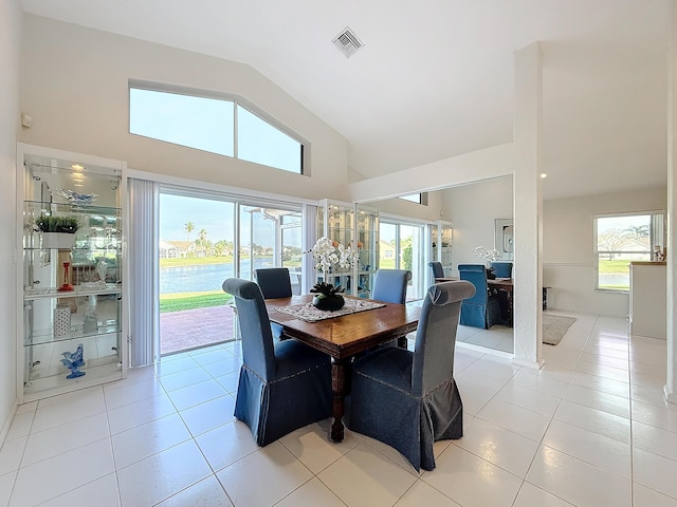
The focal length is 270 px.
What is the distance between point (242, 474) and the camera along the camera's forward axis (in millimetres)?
1534

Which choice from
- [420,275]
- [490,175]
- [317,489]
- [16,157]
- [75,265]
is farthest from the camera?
[420,275]

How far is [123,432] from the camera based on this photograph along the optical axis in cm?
190

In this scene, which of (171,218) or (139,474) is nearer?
(139,474)

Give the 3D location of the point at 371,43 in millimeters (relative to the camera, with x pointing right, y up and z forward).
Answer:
(374, 2356, 3053)

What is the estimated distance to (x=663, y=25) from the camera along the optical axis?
2404 mm

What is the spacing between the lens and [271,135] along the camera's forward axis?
430cm

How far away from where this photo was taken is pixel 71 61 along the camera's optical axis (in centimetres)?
265

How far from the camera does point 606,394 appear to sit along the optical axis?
94.2 inches

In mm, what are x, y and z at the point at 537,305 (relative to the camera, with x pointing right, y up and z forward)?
(2137, -561, 2916)

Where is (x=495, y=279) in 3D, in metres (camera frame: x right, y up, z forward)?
(2.91, -0.48, 5.04)

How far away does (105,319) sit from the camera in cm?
282

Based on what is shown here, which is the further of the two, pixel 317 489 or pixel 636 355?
pixel 636 355

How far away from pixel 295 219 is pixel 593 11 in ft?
13.1

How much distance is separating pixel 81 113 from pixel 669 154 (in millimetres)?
5432

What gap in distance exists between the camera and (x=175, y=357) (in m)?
3.24

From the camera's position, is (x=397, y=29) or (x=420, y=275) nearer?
(x=397, y=29)

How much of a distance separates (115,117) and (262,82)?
199 centimetres

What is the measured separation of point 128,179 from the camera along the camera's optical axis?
9.41 ft

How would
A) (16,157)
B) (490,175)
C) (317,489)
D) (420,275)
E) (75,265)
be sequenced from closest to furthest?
(317,489)
(16,157)
(75,265)
(490,175)
(420,275)

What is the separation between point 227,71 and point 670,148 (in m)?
4.77

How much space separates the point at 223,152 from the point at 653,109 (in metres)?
5.29

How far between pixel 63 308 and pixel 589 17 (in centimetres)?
555
